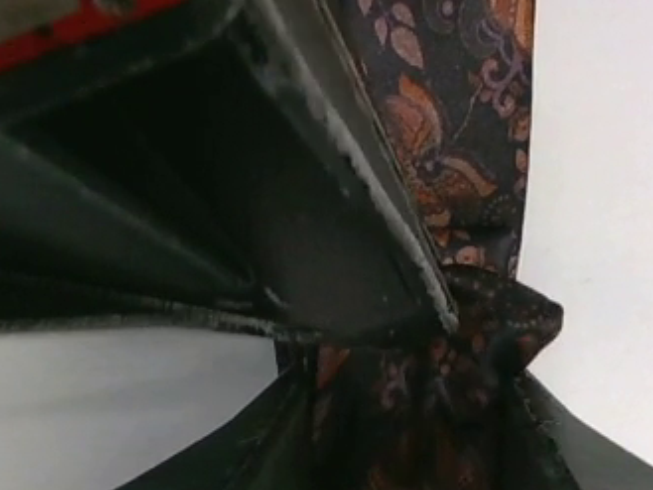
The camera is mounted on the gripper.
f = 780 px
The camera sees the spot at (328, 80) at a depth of 2.8in.
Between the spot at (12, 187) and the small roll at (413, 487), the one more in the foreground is the spot at (12, 187).
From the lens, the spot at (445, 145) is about 5.5in away.
